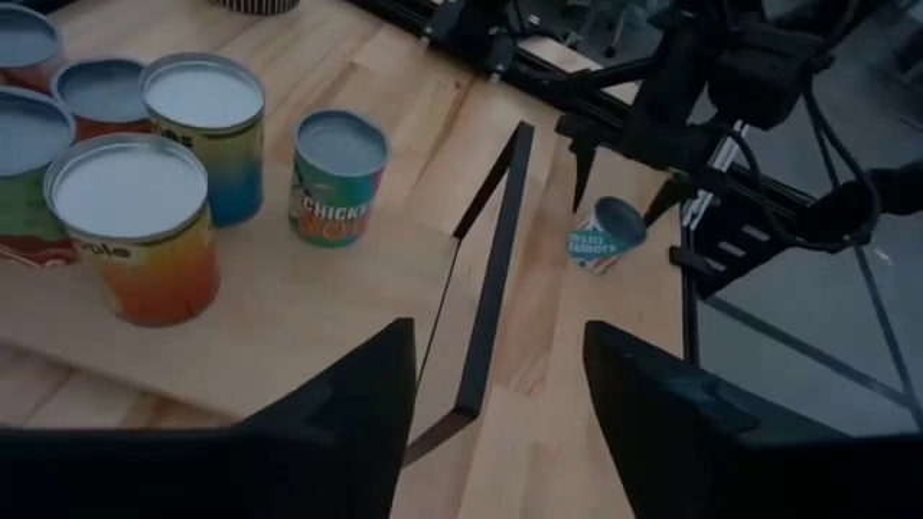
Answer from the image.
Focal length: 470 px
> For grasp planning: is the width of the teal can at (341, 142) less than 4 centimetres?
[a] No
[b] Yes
a
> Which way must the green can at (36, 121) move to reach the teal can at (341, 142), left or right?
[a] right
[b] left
a
